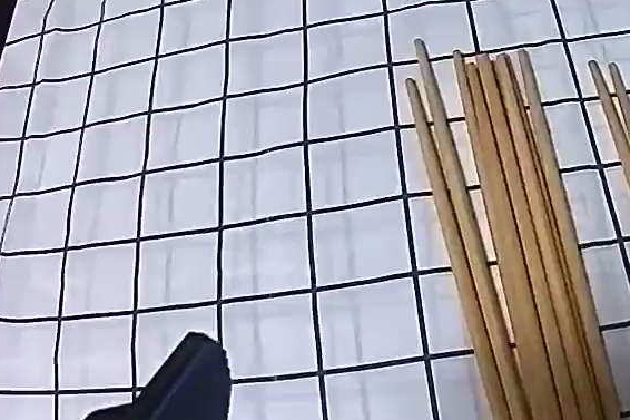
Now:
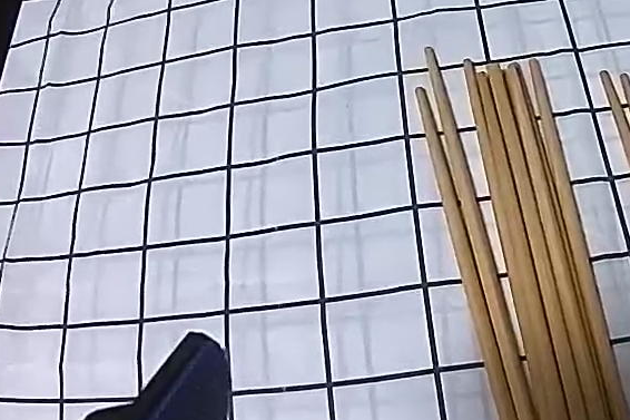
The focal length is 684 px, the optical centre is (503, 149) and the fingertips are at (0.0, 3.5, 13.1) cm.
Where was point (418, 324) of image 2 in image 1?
[408, 312]
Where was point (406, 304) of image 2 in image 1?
[397, 292]
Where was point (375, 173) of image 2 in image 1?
[366, 163]
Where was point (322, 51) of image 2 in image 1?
[313, 45]
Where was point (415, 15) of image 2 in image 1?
[405, 7]
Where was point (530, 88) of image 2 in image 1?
[519, 79]
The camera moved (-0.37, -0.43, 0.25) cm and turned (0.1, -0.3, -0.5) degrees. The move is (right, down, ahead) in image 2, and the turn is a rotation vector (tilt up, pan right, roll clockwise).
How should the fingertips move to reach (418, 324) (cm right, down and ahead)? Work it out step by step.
Same point in image 1: (408, 312)
Lens distortion: small
Corrected for the turn = (408, 312) rotated by (-0.1, 0.3, 0.5) degrees = (410, 312)
Disparity in y = 312 - 324 = -12 px
Pixels from centre = 312 - 149 = 163 px
Depth = (focal length * move down - pixels from centre * move ahead) / disparity = (684 * (-0.43) - 163 * 0.25) / (-12) = (-294.12 - 40.75) / (-12) = -334.87 / (-12) = 27.9 cm
Right of the camera ~ -3.6 cm
Down from the camera ~ 7.4 cm
Offset = (right, down, depth) - fingertips = (-3.6, 7.4, 27.9) - (0.0, 3.5, 13.1) = (-3.6, 3.9, 14.8) cm
If I closed now, would that point be between the fingertips? no
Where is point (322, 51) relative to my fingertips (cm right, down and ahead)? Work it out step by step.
Same point in image 1: (313, 45)
Lens distortion: small
Corrected for the turn = (313, 45) rotated by (-0.1, 0.3, 0.5) degrees = (318, 45)
Disparity in y = 45 - 51 = -6 px, too small to triangulate
Depth by eye ~ 36.3 cm
Right of the camera ~ -9.9 cm
Down from the camera ~ -5.3 cm
Offset = (right, down, depth) - fingertips = (-9.9, -5.3, 36.3) - (0.0, 3.5, 13.1) = (-9.9, -8.8, 23.2) cm
If I closed now, would that point be between the fingertips? no
